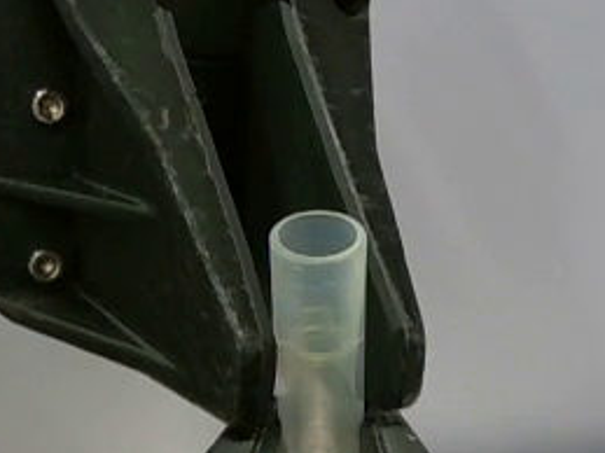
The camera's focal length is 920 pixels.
The depth of the surface at x=456, y=255 is 0.630 m.
The depth of the surface at x=120, y=201 is 0.154 m.
The depth of the surface at x=290, y=423 is 0.126 m.
